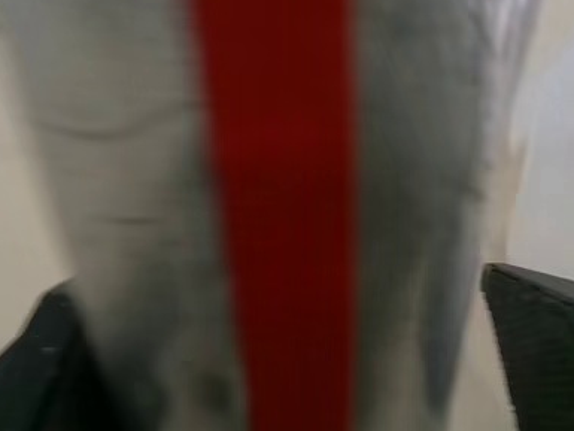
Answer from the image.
The range from the camera to the surface at (123,387) is 6.8 cm.
Along the camera's viewing axis, the surface at (51,400) is 6.0 cm out.
From where the picture was taken, the surface at (48,357) is about 6.5 cm away.
The estimated depth of the surface at (513,272) from the camera is 8.9 cm.
